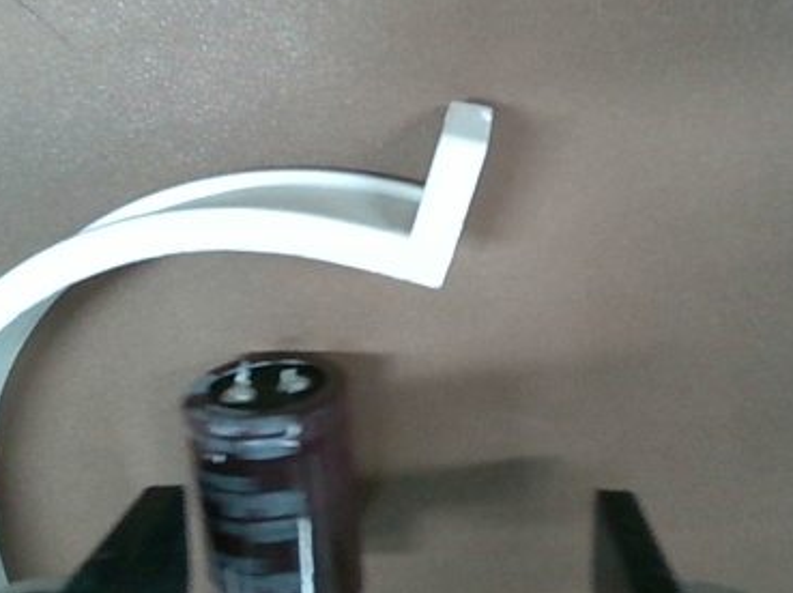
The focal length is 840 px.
Q: Left or right: where is the black capacitor @ x=269, y=411 relative to the jaws? Format: JSON
A: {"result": "left"}
Q: What distance is the black capacitor @ x=269, y=411 from the camera at (inches)? Format: JSON
A: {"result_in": 5.4}
Q: Robot, how far are your fingertips from the white curved strip @ x=379, y=224 (inches)? Format: JSON
A: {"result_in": 2.8}
